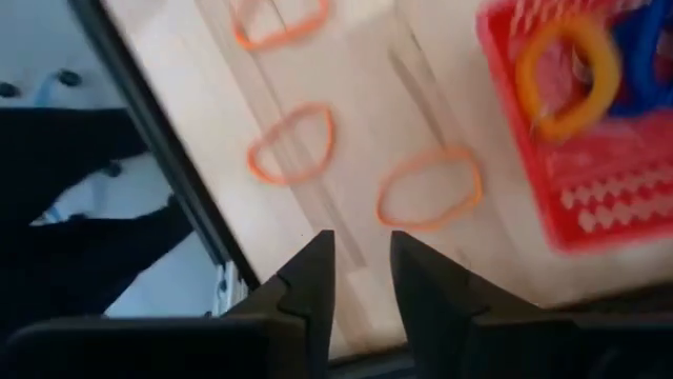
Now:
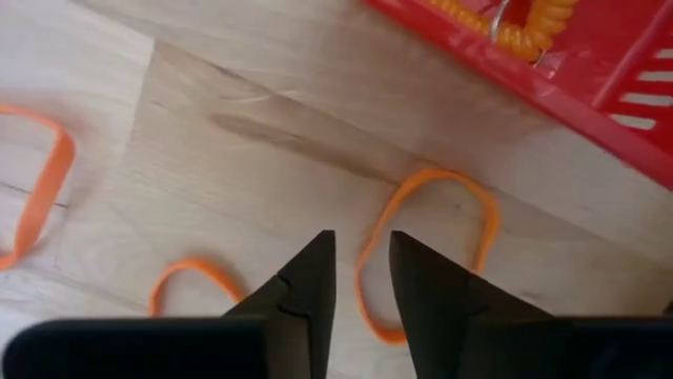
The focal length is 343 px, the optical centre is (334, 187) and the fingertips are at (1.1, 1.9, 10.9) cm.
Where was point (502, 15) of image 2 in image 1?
[554, 109]
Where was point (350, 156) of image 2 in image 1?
[438, 125]
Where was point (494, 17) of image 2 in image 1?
[545, 104]
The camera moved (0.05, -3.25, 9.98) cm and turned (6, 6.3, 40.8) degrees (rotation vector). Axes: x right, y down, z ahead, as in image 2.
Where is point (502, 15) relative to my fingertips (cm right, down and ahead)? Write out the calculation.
Match in image 1: (554, 109)
Lens distortion: small
With the camera's turn undone = (554, 109) rotated by (-6, -6.3, -40.8) degrees = (418, 45)
Disparity in x = 418 - 502 = -84 px
Pixels from centre = 418 - 334 = 84 px
Depth = (focal length · move right - pixels from centre · move ahead) / disparity = (343 · 0.05 - 84 · 9.98) / (-84) = (17.15 - 838.32) / (-84) = -821.17 / (-84) = 9.8 cm
Right of the camera = (x - centre x) · depth / focal length = (502 - 334) · 9.8 / 343 = 4.8 cm
Down from the camera = (y - centre y) · depth / focal length = (15 - 187) · 9.8 / 343 = -4.9 cm
From the fingertips = (right, down, depth) - fingertips = (4.8, -4.9, 9.8) - (1.1, 1.9, 10.9) = (3.7, -6.8, -1.1) cm
Is that point where the fingertips would close? no
